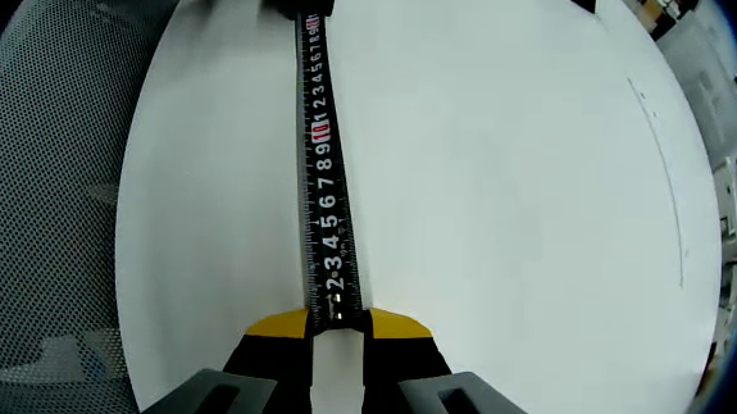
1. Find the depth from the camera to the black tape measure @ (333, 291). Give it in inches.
Around 4.4 inches.
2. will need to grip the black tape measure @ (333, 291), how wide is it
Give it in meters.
Around 0.021 meters.
